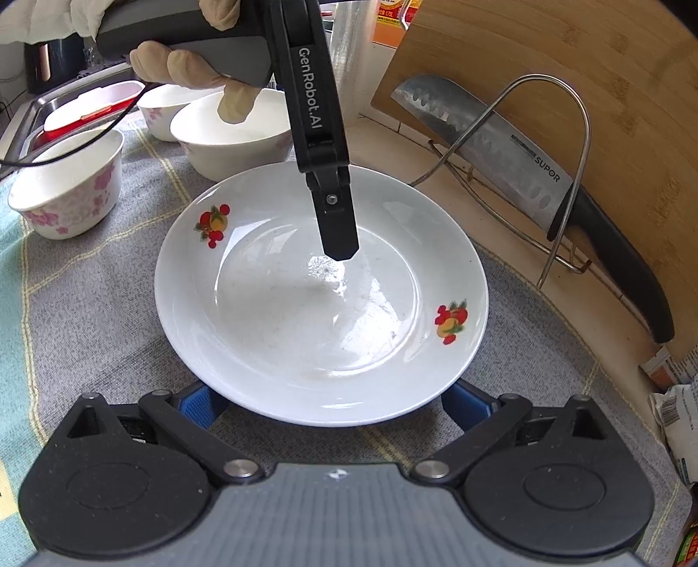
The surface at 446,245 — depth (cm)?
16.9 cm
The surface at 537,320 nearer to the lens than the surface at 416,158? Return a boolean.
True
From the camera, how far is the surface at 363,205 (cm)?
19.2 cm
